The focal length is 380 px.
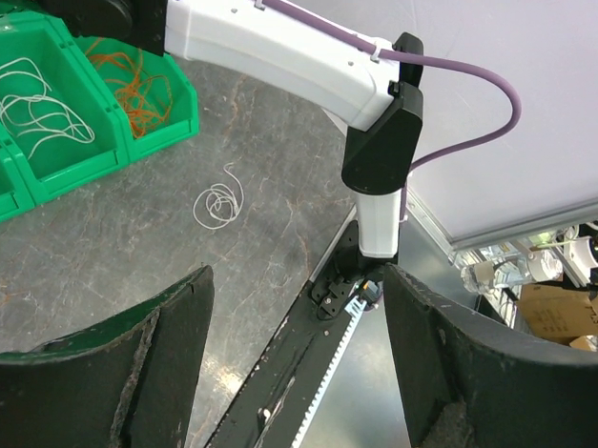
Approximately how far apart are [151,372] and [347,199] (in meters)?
0.70

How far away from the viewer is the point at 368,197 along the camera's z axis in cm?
43.6

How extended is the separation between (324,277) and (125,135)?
389 mm

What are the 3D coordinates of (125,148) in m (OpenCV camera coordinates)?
(-0.224, -0.098, 0.483)

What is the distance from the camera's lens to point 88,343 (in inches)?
2.93

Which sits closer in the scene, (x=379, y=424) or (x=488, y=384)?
(x=488, y=384)

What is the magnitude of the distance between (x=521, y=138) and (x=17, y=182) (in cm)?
78.5

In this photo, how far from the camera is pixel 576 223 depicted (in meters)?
0.73

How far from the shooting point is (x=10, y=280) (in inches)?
16.33

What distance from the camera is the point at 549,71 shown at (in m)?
0.60

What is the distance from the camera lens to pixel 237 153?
64.1 centimetres

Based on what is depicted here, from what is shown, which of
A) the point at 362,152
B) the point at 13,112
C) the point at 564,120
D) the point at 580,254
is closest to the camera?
the point at 362,152

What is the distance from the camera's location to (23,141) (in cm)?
45.6

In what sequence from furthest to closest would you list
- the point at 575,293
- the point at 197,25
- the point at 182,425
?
the point at 575,293
the point at 197,25
the point at 182,425

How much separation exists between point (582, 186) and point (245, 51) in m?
0.71

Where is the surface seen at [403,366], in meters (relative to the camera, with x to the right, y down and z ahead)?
(0.033, 0.045, 0.118)

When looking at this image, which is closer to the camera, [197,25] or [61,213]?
[197,25]

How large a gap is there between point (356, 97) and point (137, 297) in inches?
14.65

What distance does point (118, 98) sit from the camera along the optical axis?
52.1cm

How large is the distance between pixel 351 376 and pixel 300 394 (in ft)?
0.36

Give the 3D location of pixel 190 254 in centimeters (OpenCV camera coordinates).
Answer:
(-15.7, 4.4, 54.3)

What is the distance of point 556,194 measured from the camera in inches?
28.91

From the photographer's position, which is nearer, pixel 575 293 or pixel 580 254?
pixel 580 254
